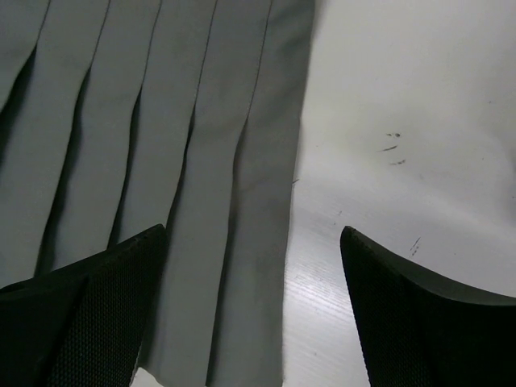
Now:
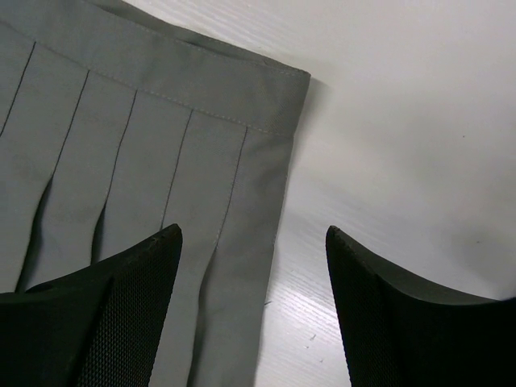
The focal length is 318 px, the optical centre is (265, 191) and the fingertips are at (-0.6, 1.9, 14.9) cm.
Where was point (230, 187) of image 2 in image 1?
[258, 59]
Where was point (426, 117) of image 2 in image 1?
out of view
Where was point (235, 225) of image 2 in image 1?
[264, 95]
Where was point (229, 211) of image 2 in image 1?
[258, 83]
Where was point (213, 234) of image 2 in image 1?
[244, 107]
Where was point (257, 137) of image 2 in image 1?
[282, 3]
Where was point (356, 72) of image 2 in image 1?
out of view
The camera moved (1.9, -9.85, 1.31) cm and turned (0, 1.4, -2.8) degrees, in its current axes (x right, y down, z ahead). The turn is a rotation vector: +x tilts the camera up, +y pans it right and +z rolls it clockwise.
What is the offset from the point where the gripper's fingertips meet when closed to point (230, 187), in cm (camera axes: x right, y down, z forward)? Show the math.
Same point in image 1: (258, 59)
Lens distortion: small
With the camera's turn undone = (258, 59) rotated by (0, -1.4, 2.8) degrees = (257, 59)
Disparity in y = 59 − 187 = -128 px
Pixels from centre = 59 − 191 = -132 px
Depth = (focal length × move down − pixels from centre × move ahead) ÷ disparity = (318 × (-9.85) − (-132) × 1.31) ÷ (-128) = (-3132.3 − (-172.92)) ÷ (-128) = -2959.38 ÷ (-128) = 23.1 cm
Right of the camera = (x − centre x) × depth ÷ focal length = (230 − 265) × 23.1 ÷ 318 = -2.5 cm
Down from the camera = (y − centre y) × depth ÷ focal length = (187 − 191) × 23.1 ÷ 318 = -0.3 cm
Offset = (right, down, depth) − fingertips = (-2.5, -0.3, 23.1) − (-0.6, 1.9, 14.9) = (-1.9, -2.2, 8.2) cm
If I closed now, would that point be between the fingertips? no
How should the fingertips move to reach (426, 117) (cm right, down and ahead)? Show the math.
Same point in image 1: out of view, so can't triangulate
Estimated depth ≈ 20.6 cm
Right of the camera = (x − centre x) × depth ÷ focal length = (426 − 265) × 20.6 ÷ 318 = 10.4 cm
Down from the camera = (y − centre y) × depth ÷ focal length = (117 − 191) × 20.6 ÷ 318 = -4.8 cm
Offset = (right, down, depth) − fingertips = (10.4, -4.8, 20.6) − (-0.6, 1.9, 14.9) = (11.0, -6.7, 5.7) cm
If I closed now, would that point be between the fingertips? no
